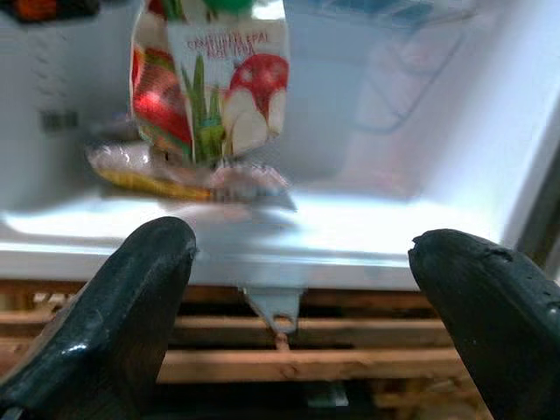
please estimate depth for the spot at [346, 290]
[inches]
11.0 in
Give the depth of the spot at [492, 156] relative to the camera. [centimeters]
30.1 cm
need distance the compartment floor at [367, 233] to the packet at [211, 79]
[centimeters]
17.1 cm
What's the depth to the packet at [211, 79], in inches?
9.1 in
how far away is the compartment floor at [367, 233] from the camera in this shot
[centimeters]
29.7 cm
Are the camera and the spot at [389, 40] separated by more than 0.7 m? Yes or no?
no
